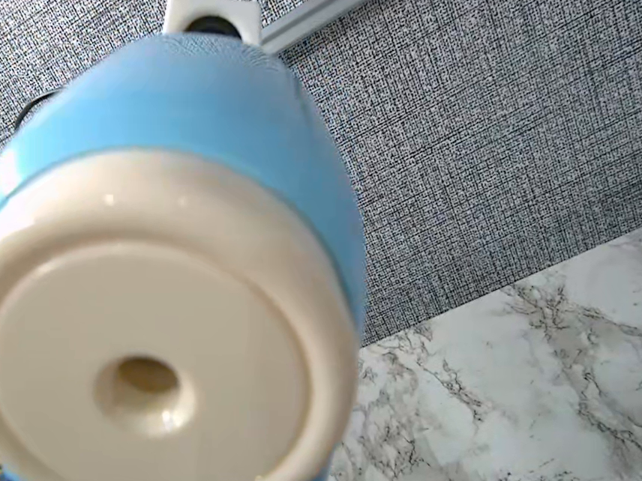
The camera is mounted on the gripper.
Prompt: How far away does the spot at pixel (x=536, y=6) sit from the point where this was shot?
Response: Roughly 68.9 cm

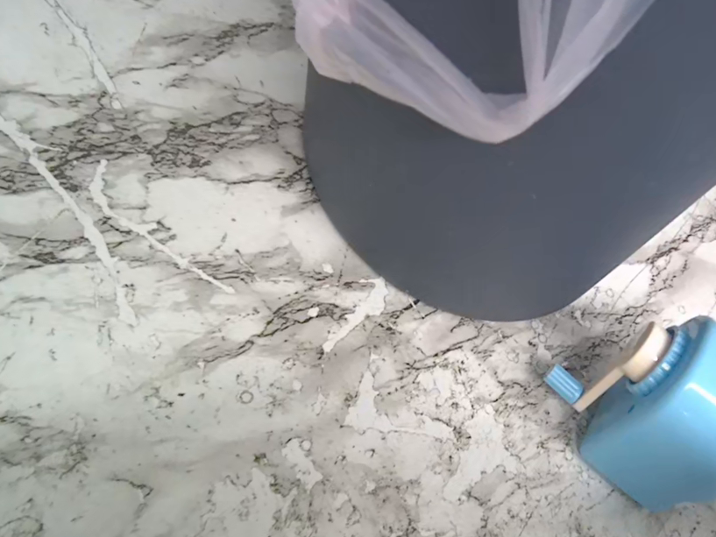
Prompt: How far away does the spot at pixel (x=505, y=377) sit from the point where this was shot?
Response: Roughly 27.7 cm

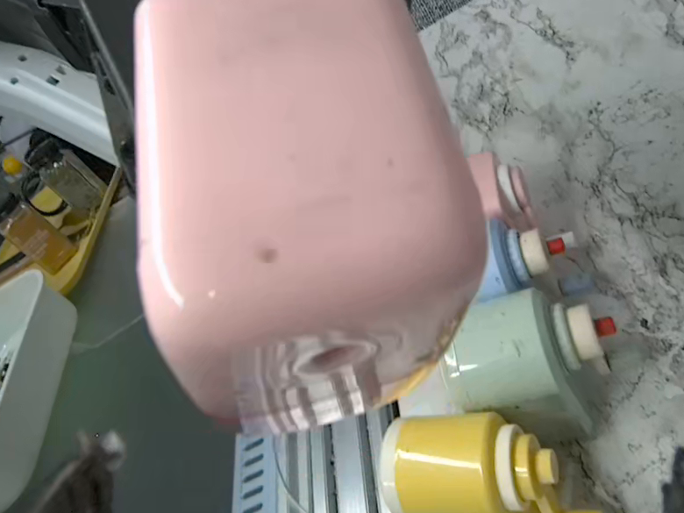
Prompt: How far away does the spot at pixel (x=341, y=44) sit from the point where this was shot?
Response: Roughly 9.3 cm

